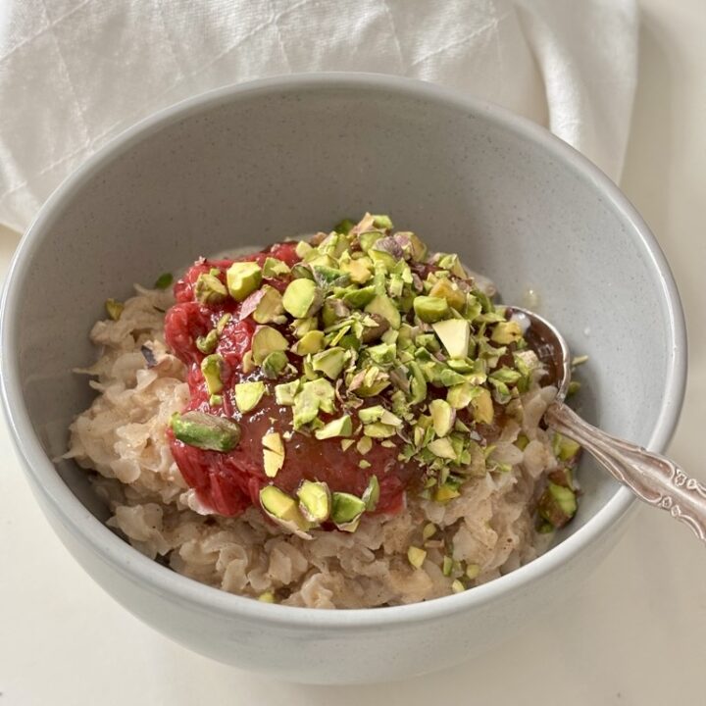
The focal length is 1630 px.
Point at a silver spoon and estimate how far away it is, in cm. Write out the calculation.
Location: (608, 447)
Opposite edges: (506, 308), (704, 541)
Size in pixels = sqrt((704 - 506)^2 + (541 - 308)^2) = 306 px
Actual size: about 6.4 cm
Distance = focal length * actual size / size in pixels = 1630 * 6.4 / 306 = 34.1 cm
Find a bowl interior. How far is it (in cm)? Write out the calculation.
Location: (324, 184)
Opposite edges: (39, 224), (652, 258)
Size in pixels = sqrt((652 - 39)^2 + (258 - 224)^2) = 614 px
Actual size: about 15.0 cm
Distance = focal length * actual size / size in pixels = 1630 * 15.0 / 614 = 39.8 cm
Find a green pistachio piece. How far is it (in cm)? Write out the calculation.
Location: (206, 430)
Opposite edges: (170, 423), (239, 438)
Size in pixels = sqrt((239 - 170)^2 + (438 - 423)^2) = 71 px
Actual size: about 1.5 cm
Distance = focal length * actual size / size in pixels = 1630 * 1.5 / 71 = 34.4 cm
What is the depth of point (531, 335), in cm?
39.9
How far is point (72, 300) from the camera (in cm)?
38.3
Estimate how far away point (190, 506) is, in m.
0.352
